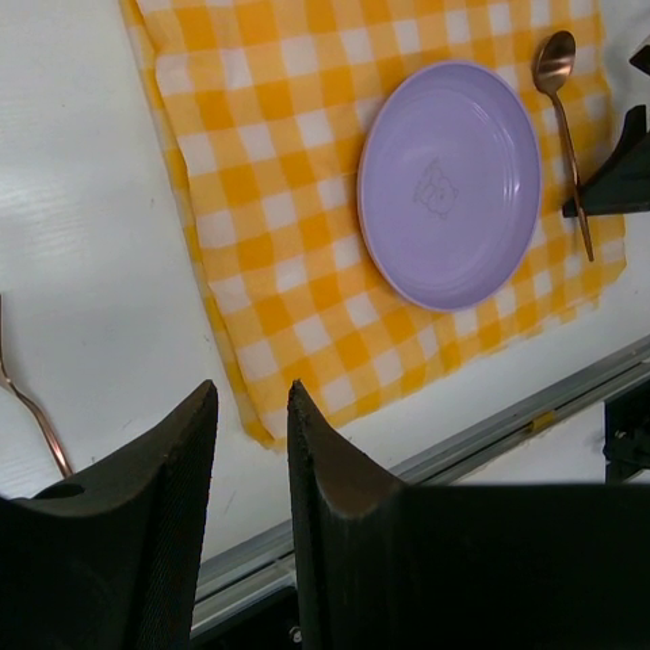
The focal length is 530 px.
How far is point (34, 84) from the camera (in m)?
0.312
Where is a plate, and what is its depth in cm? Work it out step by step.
Position in the image: (450, 175)
Endpoints: (449, 62), (449, 310)
Span in the image = 310 - 62 = 248 px
Physical span ≈ 19.9 cm
Distance from the camera = focal length * physical span / span in the image = 530 * 19.9 / 248 = 42.5 cm
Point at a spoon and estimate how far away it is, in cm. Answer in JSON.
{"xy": [555, 60], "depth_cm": 47.7}
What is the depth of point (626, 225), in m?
0.583
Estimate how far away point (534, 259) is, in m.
0.511
